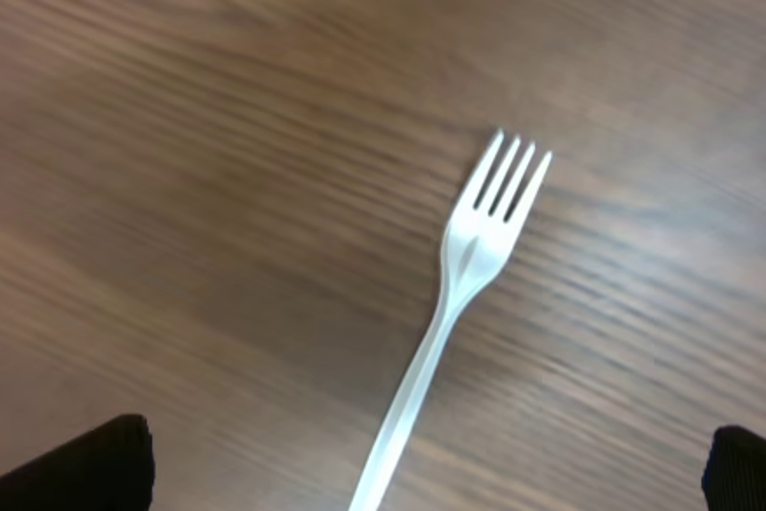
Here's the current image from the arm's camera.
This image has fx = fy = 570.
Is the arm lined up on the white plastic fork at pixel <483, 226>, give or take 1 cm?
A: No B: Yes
A
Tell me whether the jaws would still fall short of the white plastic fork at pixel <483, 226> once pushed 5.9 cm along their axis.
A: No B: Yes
B
